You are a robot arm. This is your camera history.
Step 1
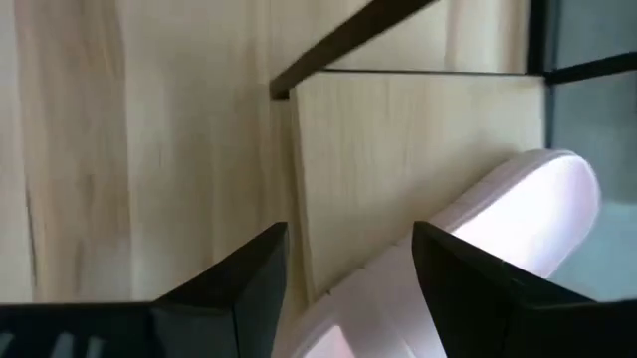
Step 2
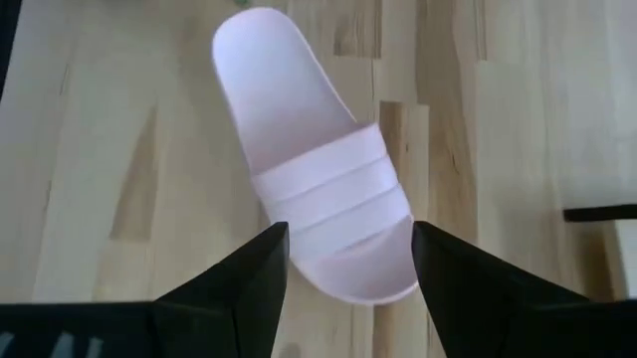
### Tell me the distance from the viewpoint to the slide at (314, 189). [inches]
8

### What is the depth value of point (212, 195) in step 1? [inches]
8

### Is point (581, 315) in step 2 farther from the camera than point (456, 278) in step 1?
No

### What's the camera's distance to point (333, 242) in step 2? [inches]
9

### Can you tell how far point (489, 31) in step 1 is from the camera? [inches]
11

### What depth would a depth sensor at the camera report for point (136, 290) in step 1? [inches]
7

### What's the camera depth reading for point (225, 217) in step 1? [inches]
8

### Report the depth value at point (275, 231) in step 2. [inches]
4

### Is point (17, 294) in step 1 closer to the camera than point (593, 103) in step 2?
Yes

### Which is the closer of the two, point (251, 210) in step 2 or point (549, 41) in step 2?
point (251, 210) in step 2

